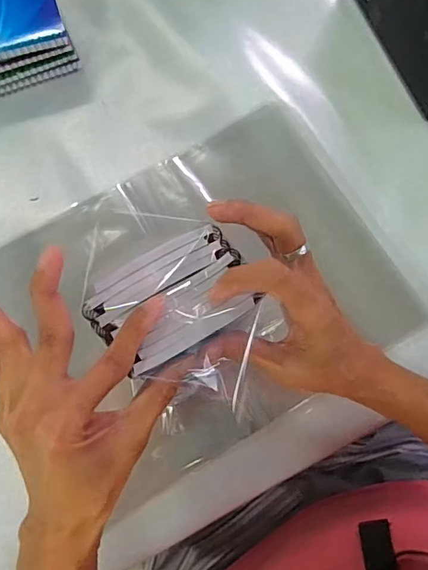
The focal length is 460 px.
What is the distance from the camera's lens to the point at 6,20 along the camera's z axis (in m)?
0.423

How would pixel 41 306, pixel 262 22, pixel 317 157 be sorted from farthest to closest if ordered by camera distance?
pixel 262 22, pixel 317 157, pixel 41 306

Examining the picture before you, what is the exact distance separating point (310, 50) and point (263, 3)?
0.267 feet

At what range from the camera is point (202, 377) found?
0.277 meters

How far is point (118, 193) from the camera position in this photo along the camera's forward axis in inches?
17.10

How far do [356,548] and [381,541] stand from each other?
21mm

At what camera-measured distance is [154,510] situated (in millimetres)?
376

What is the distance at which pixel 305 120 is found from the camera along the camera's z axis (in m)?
0.437

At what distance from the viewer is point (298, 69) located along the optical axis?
1.502 ft

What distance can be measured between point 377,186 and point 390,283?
0.095 meters

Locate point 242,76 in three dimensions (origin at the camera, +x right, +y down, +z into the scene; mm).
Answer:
(30, -213, 456)

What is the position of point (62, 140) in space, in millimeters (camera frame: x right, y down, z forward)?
(-148, -144, 452)

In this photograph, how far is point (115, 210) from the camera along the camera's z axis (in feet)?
1.405

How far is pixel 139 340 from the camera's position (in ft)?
0.858

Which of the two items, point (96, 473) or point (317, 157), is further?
point (317, 157)

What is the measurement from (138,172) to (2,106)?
0.156 m

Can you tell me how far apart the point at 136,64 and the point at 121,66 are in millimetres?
15

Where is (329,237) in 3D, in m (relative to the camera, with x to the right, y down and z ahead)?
(0.107, -0.044, 0.417)

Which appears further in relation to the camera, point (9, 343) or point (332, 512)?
point (332, 512)

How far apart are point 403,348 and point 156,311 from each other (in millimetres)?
235

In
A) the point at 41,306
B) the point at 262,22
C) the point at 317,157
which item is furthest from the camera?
the point at 262,22

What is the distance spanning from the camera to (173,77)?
1.516ft
